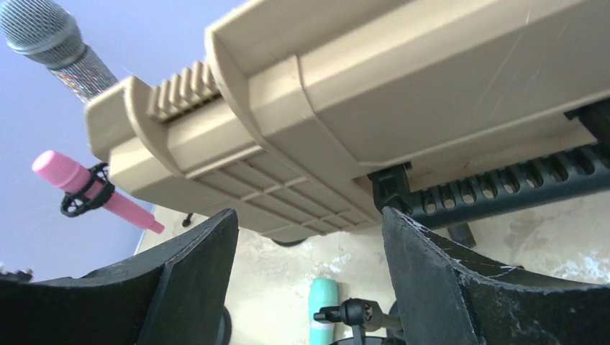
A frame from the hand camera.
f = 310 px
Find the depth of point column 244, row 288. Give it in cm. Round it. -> 58 cm
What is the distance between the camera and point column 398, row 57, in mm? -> 121 mm
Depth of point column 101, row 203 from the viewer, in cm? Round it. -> 49 cm
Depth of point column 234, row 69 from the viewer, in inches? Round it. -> 6 in
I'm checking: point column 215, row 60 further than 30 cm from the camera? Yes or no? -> no
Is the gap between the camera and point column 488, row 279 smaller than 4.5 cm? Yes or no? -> no
